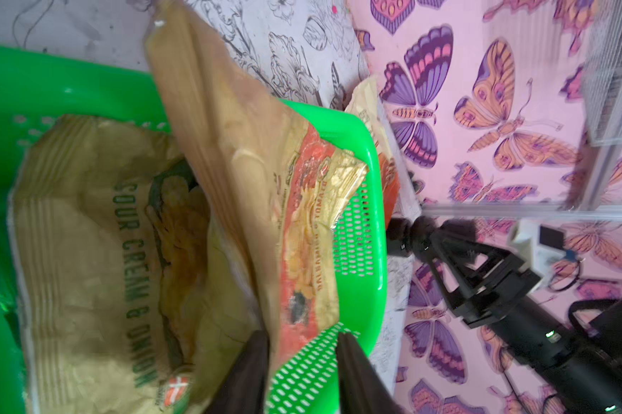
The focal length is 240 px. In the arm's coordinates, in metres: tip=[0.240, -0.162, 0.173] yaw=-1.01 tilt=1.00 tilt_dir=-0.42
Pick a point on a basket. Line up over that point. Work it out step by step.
Basket: at (29, 87)
Spot straight below the gripper: (172, 289)
Error right in the picture: about -0.069 m
Error up in the picture: about 0.091 m
Picture right, in the arm's axes = (cos(yaw), sin(yaw)) = (cos(-1.01), sin(-1.01)) = (0.532, -0.847)
Picture up, in the arm's axes = (-sin(yaw), cos(yaw)) = (0.847, 0.532)
Move = error right * picture right + error up * picture up = -0.069 * (0.532, -0.847) + 0.091 * (0.847, 0.532) = (0.040, 0.107) m
Goal = tip + move = (0.240, -0.162) + (0.040, 0.107) = (0.280, -0.055) m
Distance to move = sqrt(0.040^2 + 0.107^2) = 0.114 m
Lined up to begin with (within 0.02 m)? 0.114 >= 0.02, so no
